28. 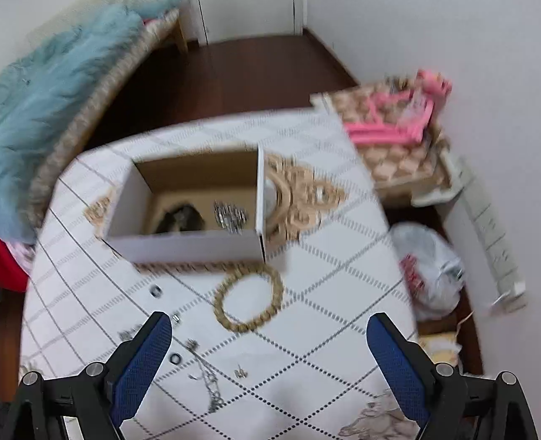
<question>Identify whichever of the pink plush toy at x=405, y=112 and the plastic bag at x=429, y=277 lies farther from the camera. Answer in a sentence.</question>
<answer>The pink plush toy is the farther one.</answer>
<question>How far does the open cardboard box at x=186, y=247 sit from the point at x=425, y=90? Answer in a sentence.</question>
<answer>It's about 750mm.</answer>
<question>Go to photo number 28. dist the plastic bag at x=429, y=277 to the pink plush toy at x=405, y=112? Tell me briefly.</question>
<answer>About 488mm.</answer>
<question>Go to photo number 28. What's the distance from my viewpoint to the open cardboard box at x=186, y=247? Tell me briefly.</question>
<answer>Depth: 255mm.</answer>
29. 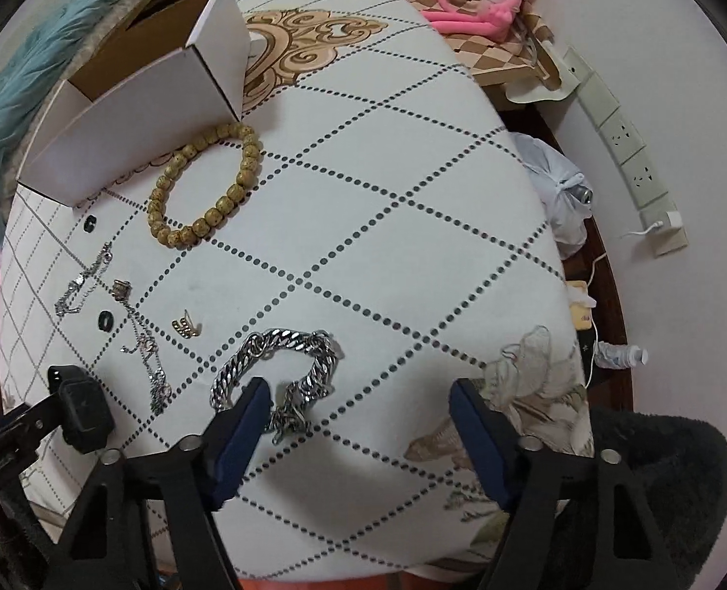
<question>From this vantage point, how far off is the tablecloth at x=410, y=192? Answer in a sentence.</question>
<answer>It's 139mm away.</answer>
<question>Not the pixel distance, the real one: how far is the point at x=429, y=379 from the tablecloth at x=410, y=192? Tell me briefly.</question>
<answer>roughly 88mm</answer>
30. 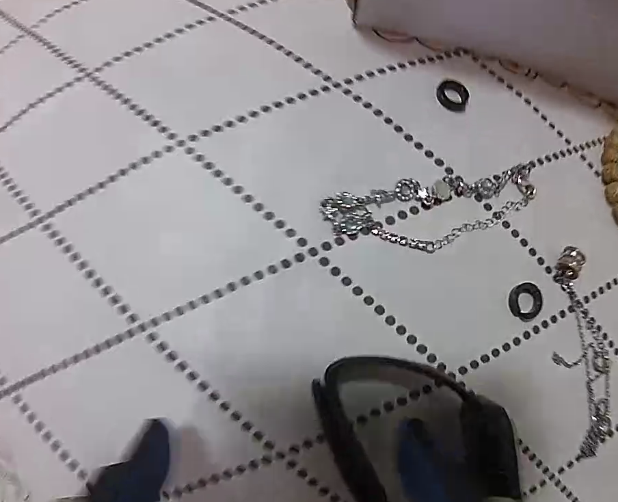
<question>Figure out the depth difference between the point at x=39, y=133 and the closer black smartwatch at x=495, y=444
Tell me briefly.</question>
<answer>Roughly 45mm farther from the camera.</answer>
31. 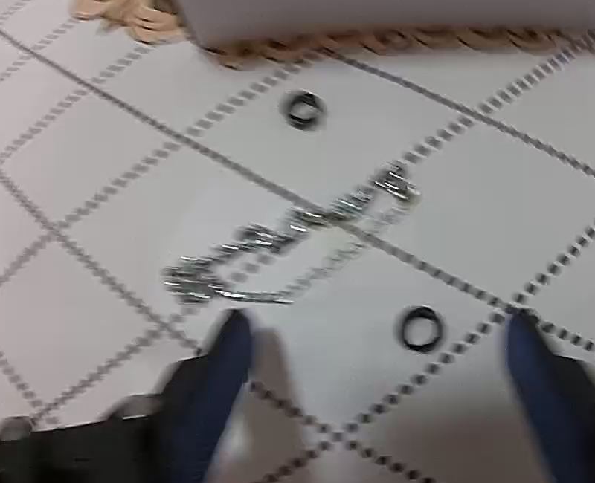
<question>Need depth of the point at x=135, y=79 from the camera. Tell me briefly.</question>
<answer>Estimated at 176mm.</answer>
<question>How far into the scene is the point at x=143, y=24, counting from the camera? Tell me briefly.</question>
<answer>Roughly 187mm from the viewpoint.</answer>
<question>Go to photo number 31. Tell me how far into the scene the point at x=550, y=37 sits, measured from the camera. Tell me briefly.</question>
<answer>148mm.</answer>
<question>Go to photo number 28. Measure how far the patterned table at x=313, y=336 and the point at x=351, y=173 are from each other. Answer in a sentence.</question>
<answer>They're about 231mm apart.</answer>
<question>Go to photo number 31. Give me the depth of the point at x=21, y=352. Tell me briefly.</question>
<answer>148mm.</answer>
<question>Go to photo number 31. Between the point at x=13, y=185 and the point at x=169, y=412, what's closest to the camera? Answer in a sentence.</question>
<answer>I'd say the point at x=169, y=412.</answer>
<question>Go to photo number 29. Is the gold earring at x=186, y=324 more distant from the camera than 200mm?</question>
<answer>no</answer>
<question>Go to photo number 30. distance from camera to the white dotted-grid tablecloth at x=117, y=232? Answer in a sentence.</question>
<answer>The white dotted-grid tablecloth at x=117, y=232 sits about 137mm away.</answer>
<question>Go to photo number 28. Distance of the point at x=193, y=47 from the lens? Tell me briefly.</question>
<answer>Maybe 1875mm.</answer>
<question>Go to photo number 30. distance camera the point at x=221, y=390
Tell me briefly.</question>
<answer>126mm, roughly.</answer>
